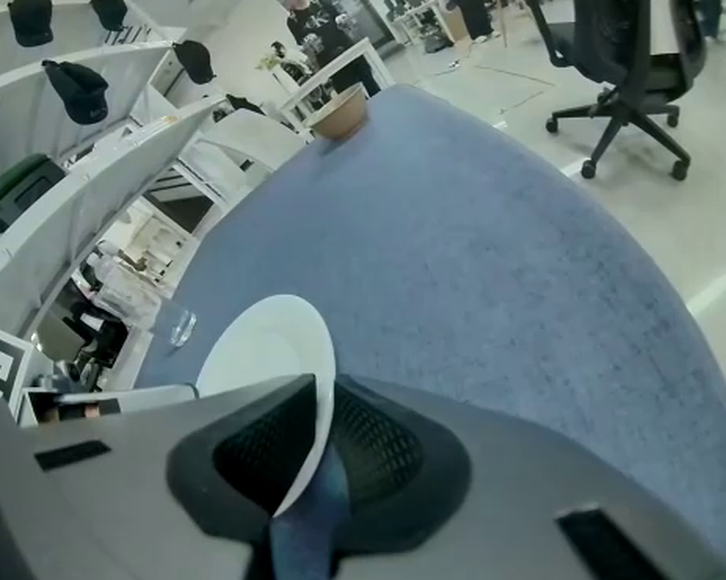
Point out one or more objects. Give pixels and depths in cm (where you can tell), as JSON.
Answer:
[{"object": "brown bowl", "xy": [339, 115], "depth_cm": 28.6}, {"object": "black office chair", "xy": [618, 8]}]

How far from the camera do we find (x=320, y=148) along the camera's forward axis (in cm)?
37.2

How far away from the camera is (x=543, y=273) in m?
0.093

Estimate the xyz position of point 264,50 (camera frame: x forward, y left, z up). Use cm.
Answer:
(270.3, 162.7, 423.7)

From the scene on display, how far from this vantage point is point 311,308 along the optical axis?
0.151m

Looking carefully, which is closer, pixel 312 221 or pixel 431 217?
pixel 431 217

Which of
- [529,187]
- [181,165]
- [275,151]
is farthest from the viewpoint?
[181,165]

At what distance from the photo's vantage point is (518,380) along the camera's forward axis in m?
0.081

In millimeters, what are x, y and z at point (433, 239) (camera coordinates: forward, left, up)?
(137, -42, 29)

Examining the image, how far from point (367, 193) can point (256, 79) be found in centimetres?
509.5

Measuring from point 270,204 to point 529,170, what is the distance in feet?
1.180

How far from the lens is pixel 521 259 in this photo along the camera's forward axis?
0.102 metres

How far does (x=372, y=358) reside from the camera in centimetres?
12.0

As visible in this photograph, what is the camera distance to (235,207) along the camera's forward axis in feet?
1.692

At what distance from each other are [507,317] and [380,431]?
0.221ft

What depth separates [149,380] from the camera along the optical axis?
286mm

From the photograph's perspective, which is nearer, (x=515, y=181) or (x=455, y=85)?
(x=515, y=181)

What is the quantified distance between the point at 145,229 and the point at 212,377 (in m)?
3.785
